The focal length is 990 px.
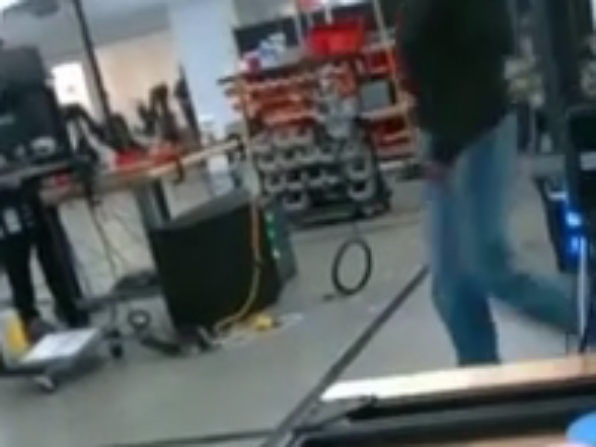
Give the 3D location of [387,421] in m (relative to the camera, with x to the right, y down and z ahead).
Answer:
(0.076, 0.166, 0.814)

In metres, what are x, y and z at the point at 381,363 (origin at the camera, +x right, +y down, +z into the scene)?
(0.326, 0.540, 3.749)

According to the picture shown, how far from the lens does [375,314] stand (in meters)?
4.44

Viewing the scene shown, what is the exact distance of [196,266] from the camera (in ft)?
15.42

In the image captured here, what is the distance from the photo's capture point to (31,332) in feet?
16.22

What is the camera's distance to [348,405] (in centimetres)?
86.4

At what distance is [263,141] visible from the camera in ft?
19.02

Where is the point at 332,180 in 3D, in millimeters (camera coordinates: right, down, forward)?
(224, -238, 5898)

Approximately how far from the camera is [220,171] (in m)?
5.82

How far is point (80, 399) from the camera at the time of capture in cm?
421.1

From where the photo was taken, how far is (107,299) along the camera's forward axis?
16.932 ft

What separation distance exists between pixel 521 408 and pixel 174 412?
3.14 metres

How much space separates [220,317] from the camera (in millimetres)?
4745

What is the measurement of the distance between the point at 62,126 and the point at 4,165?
0.37m

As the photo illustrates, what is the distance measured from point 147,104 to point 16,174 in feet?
4.51

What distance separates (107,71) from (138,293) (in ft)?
4.32
